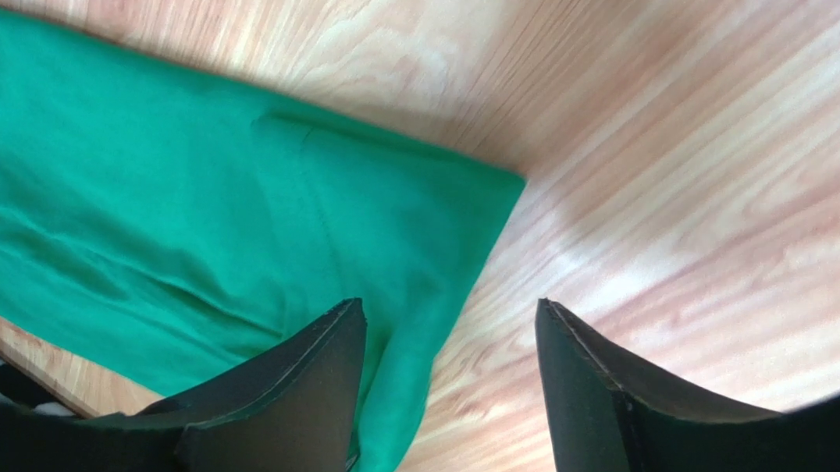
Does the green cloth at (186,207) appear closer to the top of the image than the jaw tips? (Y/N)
Y
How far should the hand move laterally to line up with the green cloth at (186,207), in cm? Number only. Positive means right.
-11.2
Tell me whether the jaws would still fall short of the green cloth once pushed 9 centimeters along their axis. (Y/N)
N
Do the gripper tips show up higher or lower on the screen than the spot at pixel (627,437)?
higher
